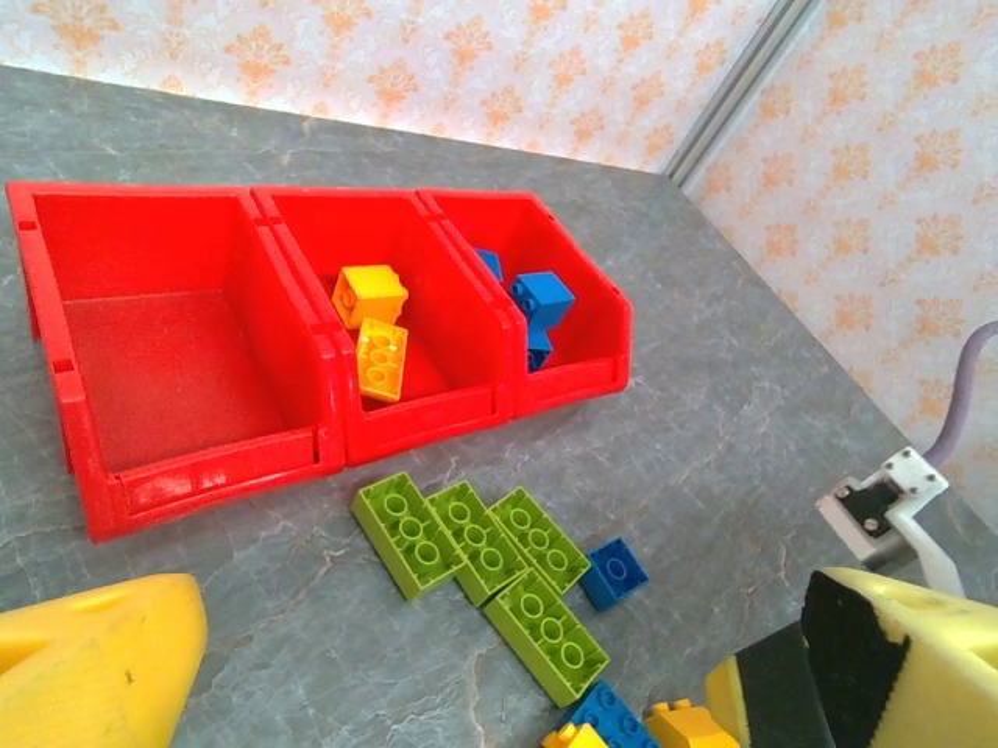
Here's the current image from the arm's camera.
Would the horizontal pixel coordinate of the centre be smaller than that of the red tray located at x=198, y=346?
no
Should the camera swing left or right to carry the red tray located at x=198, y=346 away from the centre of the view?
right
